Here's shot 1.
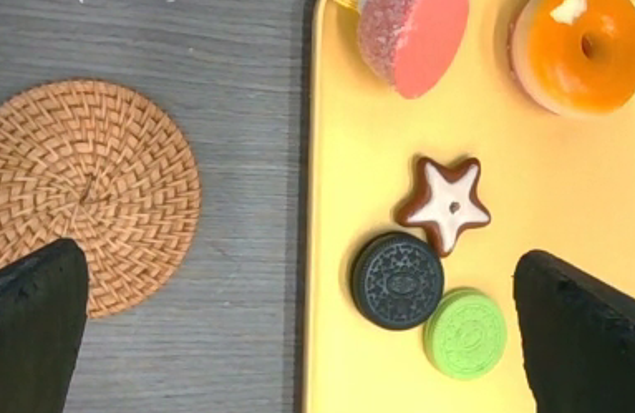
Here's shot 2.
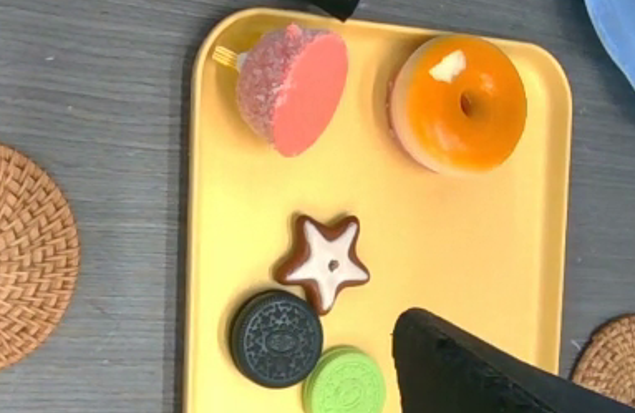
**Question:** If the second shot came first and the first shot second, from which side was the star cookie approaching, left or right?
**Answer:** Left

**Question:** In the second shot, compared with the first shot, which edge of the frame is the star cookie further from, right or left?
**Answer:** Right

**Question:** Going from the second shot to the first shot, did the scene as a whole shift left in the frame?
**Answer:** No

